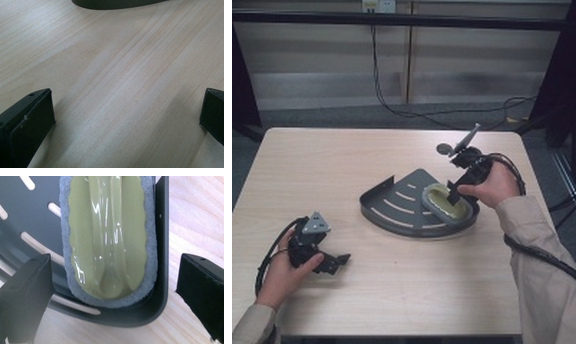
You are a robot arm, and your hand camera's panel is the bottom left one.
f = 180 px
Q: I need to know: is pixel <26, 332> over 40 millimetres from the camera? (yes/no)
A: yes
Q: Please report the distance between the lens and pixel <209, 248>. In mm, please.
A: 183 millimetres
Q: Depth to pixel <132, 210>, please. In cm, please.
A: 13.7 centimetres
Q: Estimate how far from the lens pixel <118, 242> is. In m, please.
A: 0.129 metres
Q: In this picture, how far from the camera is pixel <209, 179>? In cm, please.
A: 17.7 centimetres
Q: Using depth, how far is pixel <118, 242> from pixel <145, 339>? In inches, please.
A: 4.5 inches
